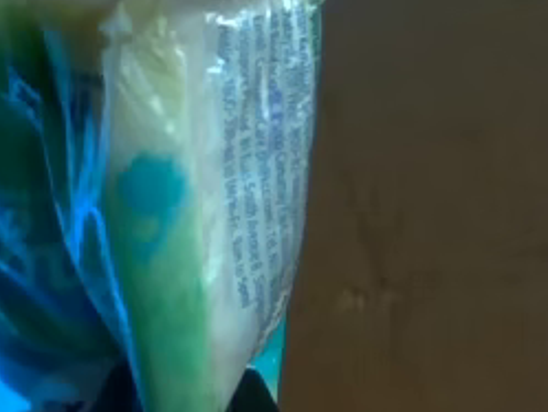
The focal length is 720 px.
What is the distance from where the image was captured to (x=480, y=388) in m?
0.25

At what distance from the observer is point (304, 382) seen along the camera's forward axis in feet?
0.85

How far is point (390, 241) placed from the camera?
0.698 feet

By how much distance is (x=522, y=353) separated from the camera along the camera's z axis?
0.774 ft

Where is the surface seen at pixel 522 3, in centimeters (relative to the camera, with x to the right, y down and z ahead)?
(5.5, -4.6, 16.3)

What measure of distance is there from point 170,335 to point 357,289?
6.16 inches

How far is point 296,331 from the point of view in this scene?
0.796 feet

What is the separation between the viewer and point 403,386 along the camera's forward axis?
0.25 meters

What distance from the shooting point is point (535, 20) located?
165 mm

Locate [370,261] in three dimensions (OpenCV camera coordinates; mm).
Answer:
(28, 16, 219)

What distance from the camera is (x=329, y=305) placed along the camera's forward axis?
0.764 ft

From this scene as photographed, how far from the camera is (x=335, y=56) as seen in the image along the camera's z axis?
0.18m

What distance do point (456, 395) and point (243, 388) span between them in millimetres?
185

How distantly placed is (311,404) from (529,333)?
3.18 inches

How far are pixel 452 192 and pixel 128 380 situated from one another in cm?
13.2

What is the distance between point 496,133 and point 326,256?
0.205ft

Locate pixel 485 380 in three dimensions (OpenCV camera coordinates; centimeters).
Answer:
(6.7, 5.6, 24.6)
